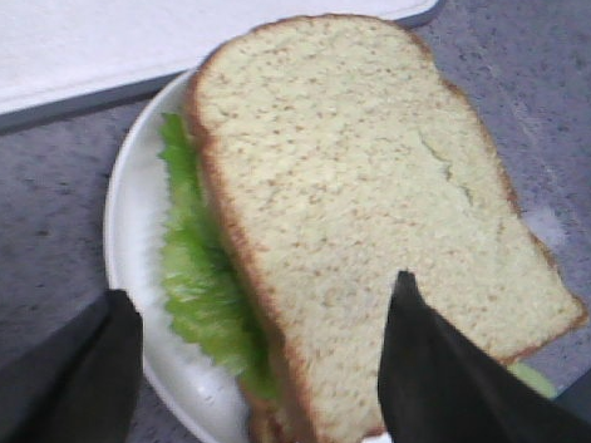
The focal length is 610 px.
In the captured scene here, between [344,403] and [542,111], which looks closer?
[344,403]

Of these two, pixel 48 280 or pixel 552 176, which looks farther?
pixel 552 176

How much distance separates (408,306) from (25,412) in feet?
0.22

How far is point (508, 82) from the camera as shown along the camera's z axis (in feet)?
1.19

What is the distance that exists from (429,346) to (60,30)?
0.20 meters

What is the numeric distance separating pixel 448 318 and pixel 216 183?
8.8 cm

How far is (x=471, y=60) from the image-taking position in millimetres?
354

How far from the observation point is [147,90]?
0.25 m

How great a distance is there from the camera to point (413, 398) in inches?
4.15

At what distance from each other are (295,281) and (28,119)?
0.12 meters

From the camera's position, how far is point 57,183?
227 millimetres

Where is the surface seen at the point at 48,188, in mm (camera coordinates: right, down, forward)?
(-91, -12, 225)

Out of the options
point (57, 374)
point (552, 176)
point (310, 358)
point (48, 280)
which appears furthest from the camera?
point (552, 176)

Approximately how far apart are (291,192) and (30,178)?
0.10 meters

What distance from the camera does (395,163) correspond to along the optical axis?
0.21 m

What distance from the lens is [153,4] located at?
0.860ft

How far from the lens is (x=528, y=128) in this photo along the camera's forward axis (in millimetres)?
358

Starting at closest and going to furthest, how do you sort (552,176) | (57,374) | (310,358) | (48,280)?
1. (57,374)
2. (310,358)
3. (48,280)
4. (552,176)

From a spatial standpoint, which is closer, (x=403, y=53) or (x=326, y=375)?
(x=326, y=375)

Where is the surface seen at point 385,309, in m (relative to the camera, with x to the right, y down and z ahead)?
(0.029, 0.028, 0.201)

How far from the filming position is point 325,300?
7.69 inches

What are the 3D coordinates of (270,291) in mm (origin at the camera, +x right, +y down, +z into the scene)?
(-8, 22, 190)

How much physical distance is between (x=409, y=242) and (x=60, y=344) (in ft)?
0.46
